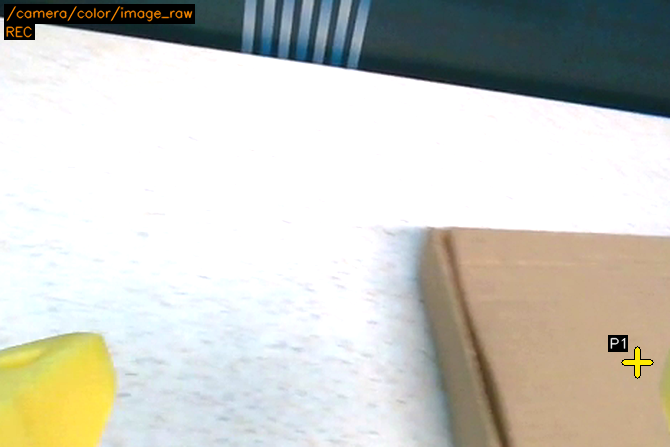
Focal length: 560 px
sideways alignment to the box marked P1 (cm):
right: 13.9
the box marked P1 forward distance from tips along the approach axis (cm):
15.7
